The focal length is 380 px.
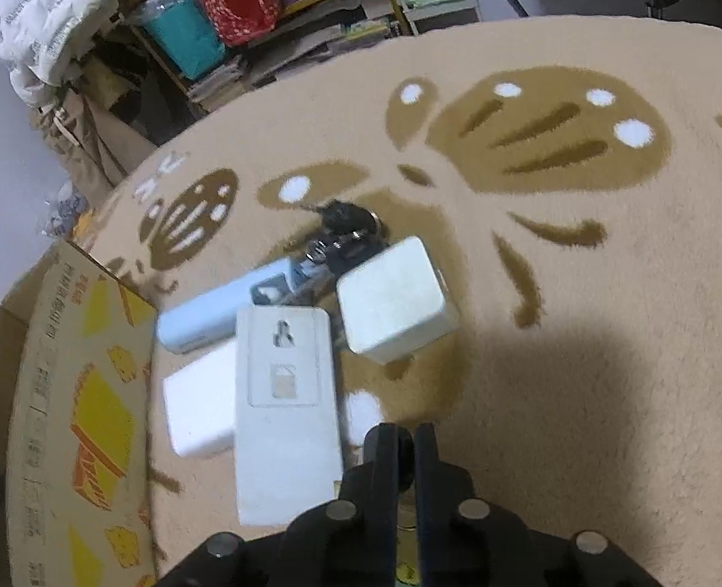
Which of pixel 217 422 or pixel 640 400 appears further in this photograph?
pixel 217 422

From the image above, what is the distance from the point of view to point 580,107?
21.4cm

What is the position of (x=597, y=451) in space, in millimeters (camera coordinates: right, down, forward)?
(94, 62, 122)

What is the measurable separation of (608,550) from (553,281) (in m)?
0.14

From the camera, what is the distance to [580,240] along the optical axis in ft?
0.56

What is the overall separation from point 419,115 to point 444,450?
0.787ft

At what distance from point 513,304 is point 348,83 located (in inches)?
12.09

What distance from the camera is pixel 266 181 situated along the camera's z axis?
30.9cm

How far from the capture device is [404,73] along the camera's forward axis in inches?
12.73

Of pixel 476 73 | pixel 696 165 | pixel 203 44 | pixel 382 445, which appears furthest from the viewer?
pixel 203 44

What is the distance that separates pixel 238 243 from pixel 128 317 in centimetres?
10.6

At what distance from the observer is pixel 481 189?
8.34 inches

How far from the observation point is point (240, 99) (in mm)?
479

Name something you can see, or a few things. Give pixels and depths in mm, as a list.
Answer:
- light blue power bank [207,313]: 227 mm
- white block [198,409]: 192 mm
- white cube charger [396,304]: 175 mm
- beige rug [652,310]: 137 mm

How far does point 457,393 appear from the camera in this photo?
0.533ft

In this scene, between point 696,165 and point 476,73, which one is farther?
point 476,73

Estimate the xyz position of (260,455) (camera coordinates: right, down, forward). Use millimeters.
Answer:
(-46, 71, 156)

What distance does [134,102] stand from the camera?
1.01 m
